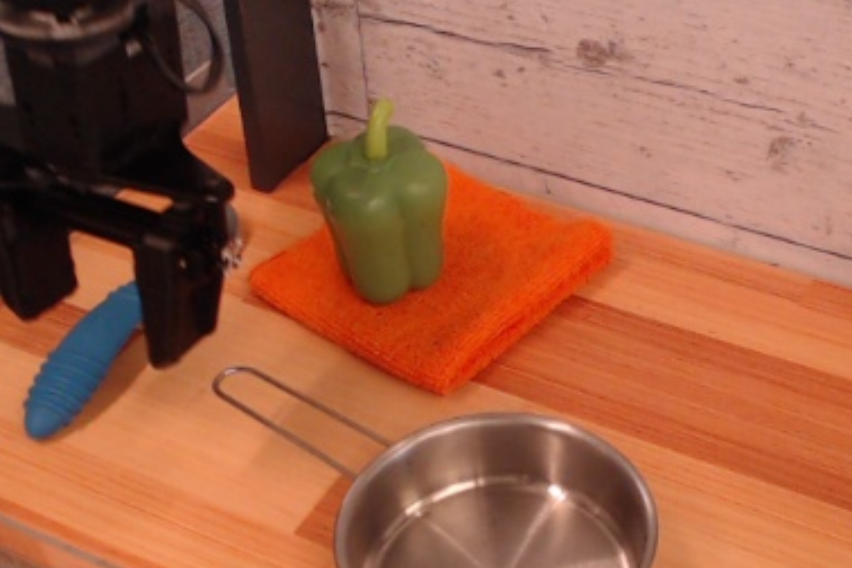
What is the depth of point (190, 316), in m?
0.438
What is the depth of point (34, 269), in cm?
45.1
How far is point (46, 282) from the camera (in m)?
0.458
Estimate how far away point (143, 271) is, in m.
0.412
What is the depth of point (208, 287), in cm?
43.9
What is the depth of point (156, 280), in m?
0.412
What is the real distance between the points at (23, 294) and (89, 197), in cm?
4.8
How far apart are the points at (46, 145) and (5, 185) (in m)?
0.032
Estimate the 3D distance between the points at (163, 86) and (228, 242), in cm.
5.3
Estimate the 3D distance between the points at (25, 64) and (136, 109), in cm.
3.4
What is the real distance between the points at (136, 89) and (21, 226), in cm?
6.7
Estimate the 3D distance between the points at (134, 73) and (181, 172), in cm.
3.2
